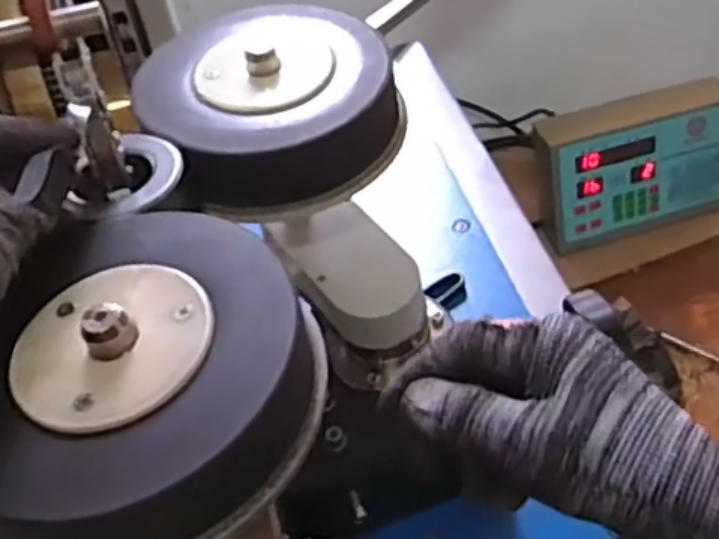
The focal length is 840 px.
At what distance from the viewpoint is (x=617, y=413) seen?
0.291m

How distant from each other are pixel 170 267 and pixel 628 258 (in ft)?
2.212

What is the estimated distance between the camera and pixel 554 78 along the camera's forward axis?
3.716 feet

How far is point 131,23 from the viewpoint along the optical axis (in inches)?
23.37

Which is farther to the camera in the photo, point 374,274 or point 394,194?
point 394,194

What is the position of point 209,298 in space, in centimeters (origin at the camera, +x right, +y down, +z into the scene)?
(-5.6, 0.9, 34.2)

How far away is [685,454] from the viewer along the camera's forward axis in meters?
0.283

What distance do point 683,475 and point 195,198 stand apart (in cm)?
24.8

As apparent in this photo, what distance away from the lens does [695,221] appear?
93.2cm

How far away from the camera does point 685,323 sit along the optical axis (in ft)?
2.734

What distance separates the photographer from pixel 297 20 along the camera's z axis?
47.3 cm

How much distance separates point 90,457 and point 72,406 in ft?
0.068

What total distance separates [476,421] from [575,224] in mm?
638

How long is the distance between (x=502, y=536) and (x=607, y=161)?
1.599ft

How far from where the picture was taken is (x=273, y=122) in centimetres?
41.8

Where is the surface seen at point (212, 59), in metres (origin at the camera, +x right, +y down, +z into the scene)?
(-0.077, -0.114, 0.458)

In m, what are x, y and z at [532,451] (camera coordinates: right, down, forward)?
(0.061, 0.062, 0.293)

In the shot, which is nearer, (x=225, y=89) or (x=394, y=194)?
(x=225, y=89)

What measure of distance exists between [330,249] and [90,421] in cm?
19.7

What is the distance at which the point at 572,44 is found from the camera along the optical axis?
110.3 cm
